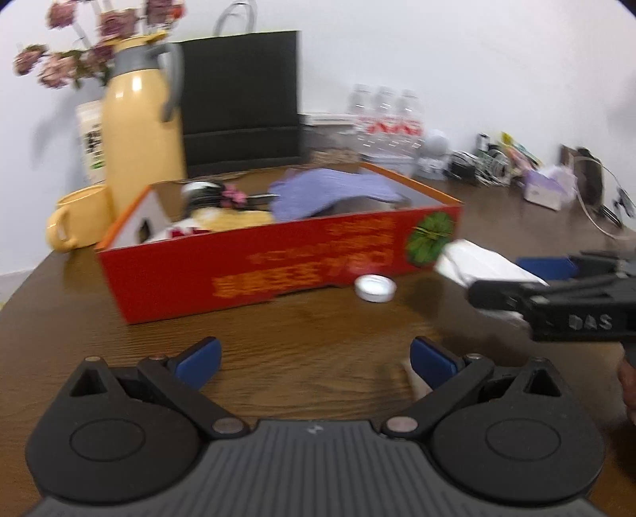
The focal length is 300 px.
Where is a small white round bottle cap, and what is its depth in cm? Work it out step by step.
Position in the image: (375, 286)
Edge pixels: (354, 286), (395, 291)
Size in the image = √((395 − 354)² + (291 − 286)²) = 41 px
Real size ≈ 3.6 cm
Distance = focal length × real size / size in the image = 300 × 3.6 / 41 = 26.3 cm
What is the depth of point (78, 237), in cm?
34.5
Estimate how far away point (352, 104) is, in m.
0.632
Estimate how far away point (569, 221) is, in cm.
47.9
